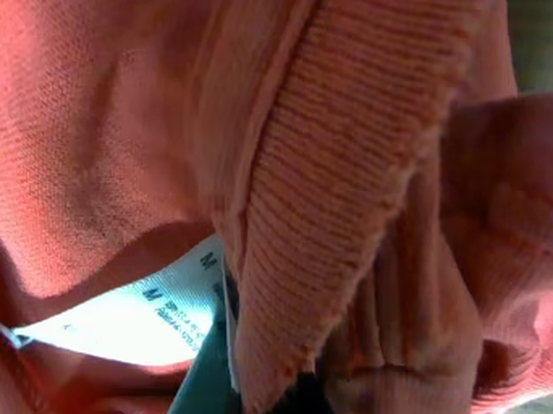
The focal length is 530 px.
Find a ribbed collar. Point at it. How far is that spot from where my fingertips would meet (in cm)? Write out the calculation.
Where the fingertips would meet: pixel (244, 361), depth ≈ 9.5 cm
Ribbed collar: pixel (332, 123), depth ≈ 7.4 cm
Forward = object depth − fingertip depth = 7.4 − 9.5 = -2.1 cm
Right of the fingertips ≈ 1.2 cm
Down from the fingertips ≈ -4.1 cm
Distance = √(forward² + right² + down²) = √((-2.1)² + 1.2² + (-4.1)²) = 4.8 cm
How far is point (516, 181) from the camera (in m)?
0.086
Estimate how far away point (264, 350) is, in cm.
7.4
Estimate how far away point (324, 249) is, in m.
0.073
